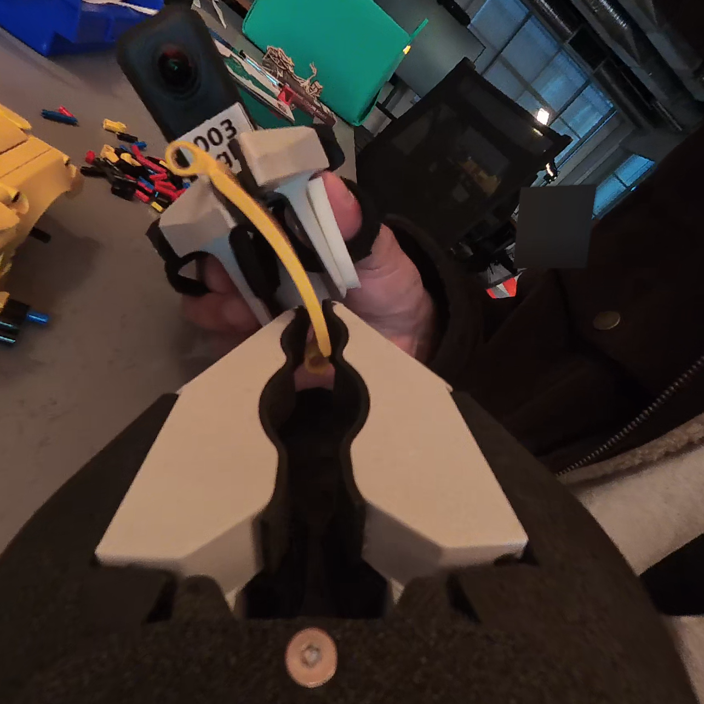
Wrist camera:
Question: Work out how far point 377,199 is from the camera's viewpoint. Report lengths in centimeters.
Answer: 124.6

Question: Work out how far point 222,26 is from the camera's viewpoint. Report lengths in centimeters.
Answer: 106.0

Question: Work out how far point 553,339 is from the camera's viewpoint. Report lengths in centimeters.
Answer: 28.2

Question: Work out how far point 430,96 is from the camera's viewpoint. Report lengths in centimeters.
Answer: 129.1

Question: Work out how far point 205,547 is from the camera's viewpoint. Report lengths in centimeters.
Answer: 6.3

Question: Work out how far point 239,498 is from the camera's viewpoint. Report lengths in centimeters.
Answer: 7.1

